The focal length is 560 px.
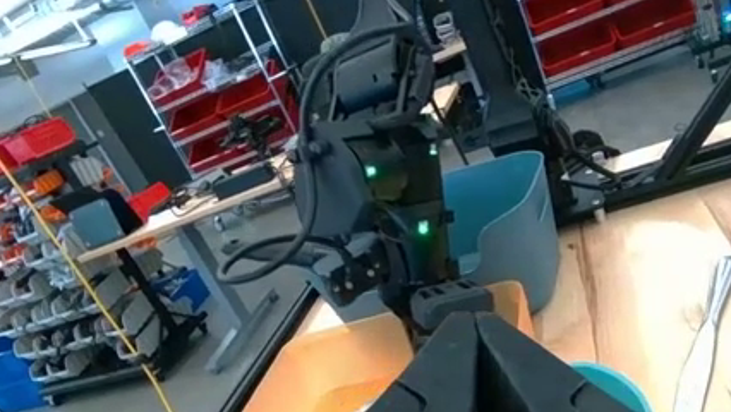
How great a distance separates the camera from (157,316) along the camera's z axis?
9.807 ft

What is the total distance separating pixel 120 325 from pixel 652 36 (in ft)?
11.822

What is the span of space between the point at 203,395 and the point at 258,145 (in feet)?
3.939

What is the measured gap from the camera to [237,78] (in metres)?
4.624

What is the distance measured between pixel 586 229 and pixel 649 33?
140.03 inches

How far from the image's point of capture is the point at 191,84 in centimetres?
476.1

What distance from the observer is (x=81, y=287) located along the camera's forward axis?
2.743 m

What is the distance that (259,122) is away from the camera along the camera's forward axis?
291.5 centimetres

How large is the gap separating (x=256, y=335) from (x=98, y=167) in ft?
3.645

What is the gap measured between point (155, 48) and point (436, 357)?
5.152m

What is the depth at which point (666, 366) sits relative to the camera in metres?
0.392

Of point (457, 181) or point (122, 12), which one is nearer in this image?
point (457, 181)

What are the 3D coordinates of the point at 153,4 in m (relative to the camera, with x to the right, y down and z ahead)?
(-1.688, -1.615, 4.778)

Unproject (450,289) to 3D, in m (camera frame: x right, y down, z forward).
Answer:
(0.062, 0.060, 0.397)

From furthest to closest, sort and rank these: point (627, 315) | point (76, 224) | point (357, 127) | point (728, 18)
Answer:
point (728, 18), point (76, 224), point (627, 315), point (357, 127)

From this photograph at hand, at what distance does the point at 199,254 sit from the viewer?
2844 millimetres

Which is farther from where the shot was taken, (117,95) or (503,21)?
(117,95)

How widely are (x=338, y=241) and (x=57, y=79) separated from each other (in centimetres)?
520.6

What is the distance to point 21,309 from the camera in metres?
2.931

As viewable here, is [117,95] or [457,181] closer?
[457,181]

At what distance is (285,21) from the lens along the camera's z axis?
4513 millimetres

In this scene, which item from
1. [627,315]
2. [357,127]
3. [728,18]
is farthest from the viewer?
[728,18]

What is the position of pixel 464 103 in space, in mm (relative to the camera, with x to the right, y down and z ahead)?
(415, -424, 2321)
